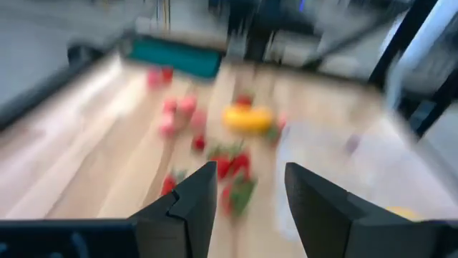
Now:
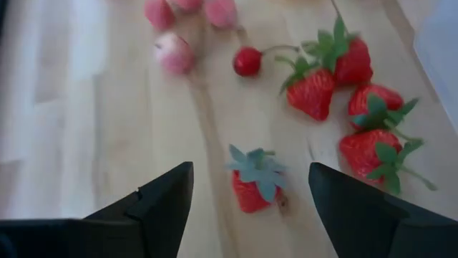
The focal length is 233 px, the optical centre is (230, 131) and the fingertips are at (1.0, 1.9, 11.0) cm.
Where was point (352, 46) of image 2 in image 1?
[242, 153]
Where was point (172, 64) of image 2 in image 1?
[163, 130]
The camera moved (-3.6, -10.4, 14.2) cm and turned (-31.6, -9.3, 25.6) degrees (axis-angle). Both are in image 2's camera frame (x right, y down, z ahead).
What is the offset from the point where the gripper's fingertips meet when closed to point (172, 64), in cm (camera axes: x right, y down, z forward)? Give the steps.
Match in image 1: (163, 130)
Lens distortion: small
Corrected for the turn = (163, 130) rotated by (31.6, 9.3, -25.6) degrees = (172, 20)
Shift in y = 20 − 64 = -44 px
Pixels from centre = 20 − 131 = -111 px
Depth = (focal length × move down − pixels from centre × move ahead) ÷ shift = (233 × (-10.4) − (-111) × 14.2) ÷ (-44) = (-2423.2 − (-1576.2)) ÷ (-44) = -847 ÷ (-44) = 19.2 cm
Right of the camera = (x − centre x) × depth ÷ focal length = (172 − 230) × 19.2 ÷ 233 = -4.8 cm
Down from the camera = (y − centre y) × depth ÷ focal length = (64 − 131) × 19.2 ÷ 233 = -5.5 cm
From the fingertips = (right, down, depth) − fingertips = (-4.8, -5.5, 19.2) − (1.0, 1.9, 11.0) = (-5.8, -7.4, 8.2) cm
Between the fingers? no
